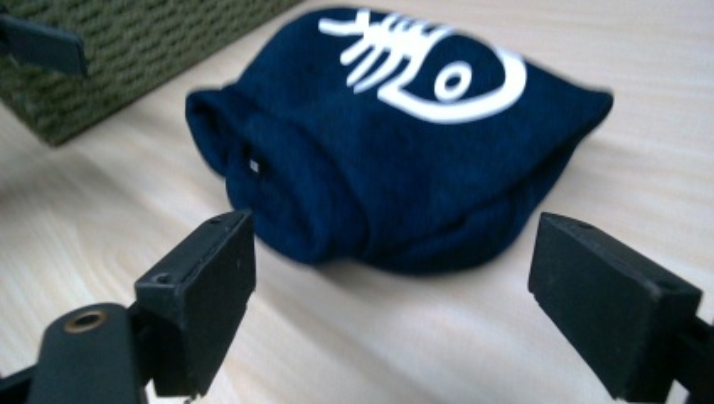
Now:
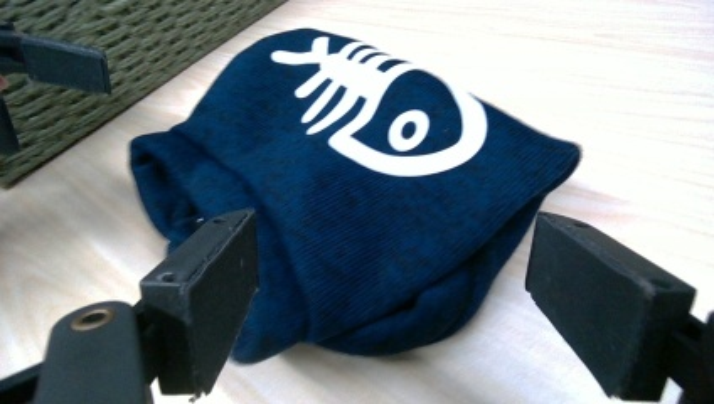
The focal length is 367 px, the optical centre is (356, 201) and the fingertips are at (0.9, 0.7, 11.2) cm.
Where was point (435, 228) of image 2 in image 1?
[480, 160]
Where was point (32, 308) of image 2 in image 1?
[90, 246]
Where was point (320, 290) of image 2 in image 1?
[379, 208]
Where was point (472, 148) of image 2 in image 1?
[514, 94]
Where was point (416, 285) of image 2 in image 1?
[465, 206]
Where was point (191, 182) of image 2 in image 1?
[246, 128]
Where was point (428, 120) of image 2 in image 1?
[471, 74]
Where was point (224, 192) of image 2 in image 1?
[279, 135]
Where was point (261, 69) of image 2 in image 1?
[309, 36]
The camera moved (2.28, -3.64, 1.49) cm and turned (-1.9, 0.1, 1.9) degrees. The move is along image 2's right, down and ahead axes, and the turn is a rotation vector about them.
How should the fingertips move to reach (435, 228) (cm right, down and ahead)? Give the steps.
In image 1: (480, 160)
Lens distortion: small
Corrected for the turn = (480, 160) rotated by (1.9, -0.1, -1.9) degrees = (478, 144)
Shift in y = 144 − 228 = -84 px
Pixels from centre = 144 − 201 = -57 px
Depth = (focal length × move down − pixels from centre × move ahead) / shift = (367 × (-3.64) − (-57) × 1.49) / (-84) = (-1335.88 − (-84.93)) / (-84) = -1250.95 / (-84) = 14.9 cm
Right of the camera = (x − centre x) × depth / focal length = (435 − 356) × 14.9 / 367 = 3.2 cm
Down from the camera = (y − centre y) × depth / focal length = (228 − 201) × 14.9 / 367 = 1.1 cm
From the fingertips = (right, down, depth) − fingertips = (3.2, 1.1, 14.9) − (0.9, 0.7, 11.2) = (2.3, 0.4, 3.7) cm
Is that point where the fingertips would close? no
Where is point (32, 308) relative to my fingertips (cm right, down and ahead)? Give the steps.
In image 1: (90, 246)
Lens distortion: small
Corrected for the turn = (90, 246) rotated by (1.9, -0.1, -1.9) degrees = (91, 243)
Shift in y = 243 − 308 = -65 px
Pixels from centre = 243 − 201 = 42 px
Depth = (focal length × move down − pixels from centre × move ahead) / shift = (367 × (-3.64) − 42 × 1.49) / (-65) = (-1335.88 − 62.58) / (-65) = -1398.46 / (-65) = 21.5 cm
Right of the camera = (x − centre x) × depth / focal length = (32 − 356) × 21.5 / 367 = -19.0 cm
Down from the camera = (y − centre y) × depth / focal length = (308 − 201) × 21.5 / 367 = 6.3 cm
From the fingertips = (right, down, depth) − fingertips = (-19.0, 6.3, 21.5) − (0.9, 0.7, 11.2) = (-19.9, 5.6, 10.3) cm
Is that point where the fingertips would close? no
